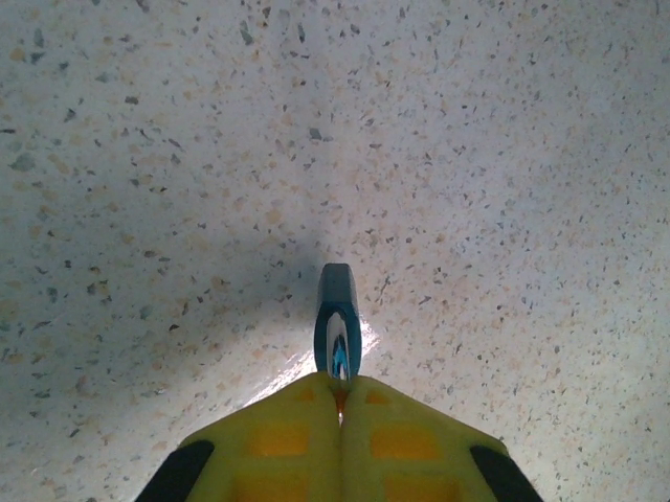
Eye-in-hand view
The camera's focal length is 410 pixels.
> does the spot at pixel 268,456 sit further than 10cm away from the lens
Answer yes or no.
no
> what is distance of the spot at pixel 338,181 to the camera
Round it.
13cm
> Range to the small teal padlock at 337,314? Round it.
9cm
> Work out how much farther the spot at pixel 546,124 lies from the camera than the spot at pixel 54,145 does. Round it.
7cm
> Camera distance of the spot at pixel 303,208? Round it.
12cm
